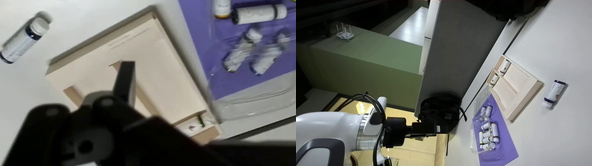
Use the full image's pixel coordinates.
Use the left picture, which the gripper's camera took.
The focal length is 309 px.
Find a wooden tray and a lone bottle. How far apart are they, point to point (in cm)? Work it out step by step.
Wooden tray: at (166, 67), depth: about 51.2 cm
Lone bottle: at (20, 44), depth: about 42.9 cm
Gap across the image: about 20.8 cm
Depth gap = 51.2 - 42.9 = 8.3 cm
Total distance = sqrt(gap across the image^2 + depth gap^2) = sqrt(20.8^2 + 8.3^2) = 22.4 cm
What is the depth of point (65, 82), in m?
0.466
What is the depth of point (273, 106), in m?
0.612
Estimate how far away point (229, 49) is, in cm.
51.5
